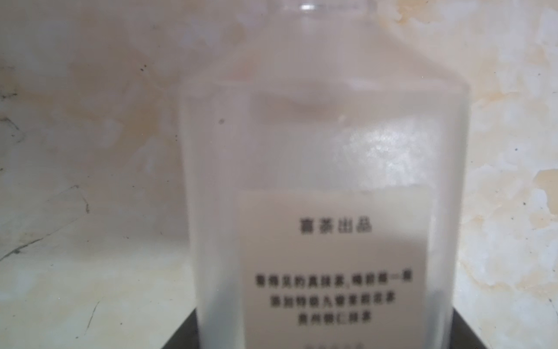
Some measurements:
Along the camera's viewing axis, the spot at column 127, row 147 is 128 mm out.
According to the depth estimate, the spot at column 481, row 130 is 129 mm from the camera.
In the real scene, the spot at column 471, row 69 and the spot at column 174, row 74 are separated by 133 mm, point to point.
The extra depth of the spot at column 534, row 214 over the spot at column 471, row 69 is 20 mm.
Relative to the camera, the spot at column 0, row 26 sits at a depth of 116 mm.
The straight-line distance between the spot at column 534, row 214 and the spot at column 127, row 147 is 200 mm.
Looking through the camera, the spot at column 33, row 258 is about 139 mm away.
